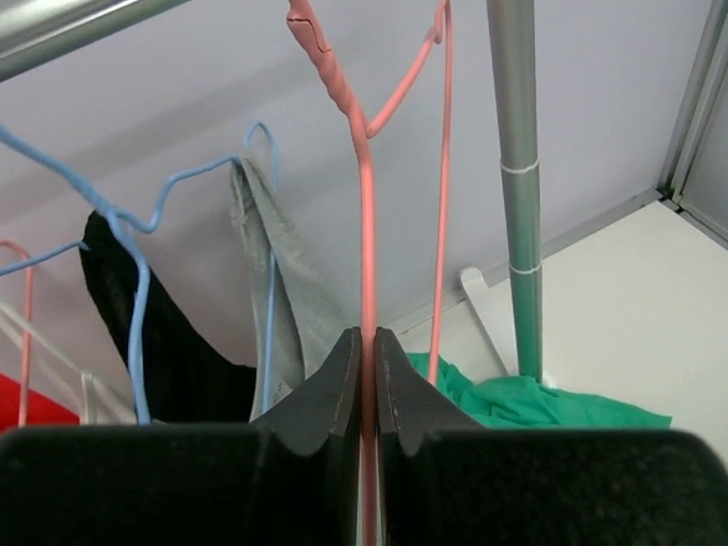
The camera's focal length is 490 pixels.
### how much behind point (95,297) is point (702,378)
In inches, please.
6.8 in

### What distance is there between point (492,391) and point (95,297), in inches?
14.6 in

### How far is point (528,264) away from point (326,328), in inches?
6.8 in

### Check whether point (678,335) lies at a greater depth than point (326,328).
yes

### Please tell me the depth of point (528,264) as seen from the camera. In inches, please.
13.3 in

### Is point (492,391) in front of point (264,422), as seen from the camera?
no

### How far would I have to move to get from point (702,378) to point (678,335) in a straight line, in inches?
2.2 in

